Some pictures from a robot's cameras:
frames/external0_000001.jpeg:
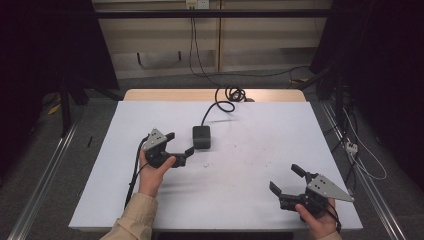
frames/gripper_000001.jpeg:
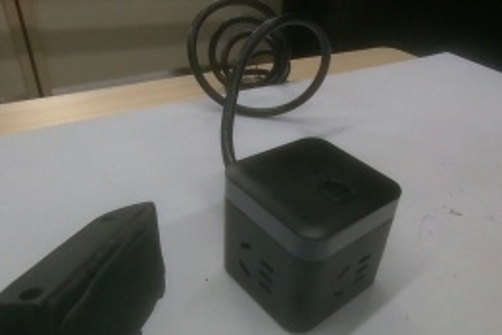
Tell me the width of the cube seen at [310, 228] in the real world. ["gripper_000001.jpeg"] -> 7.3 centimetres.
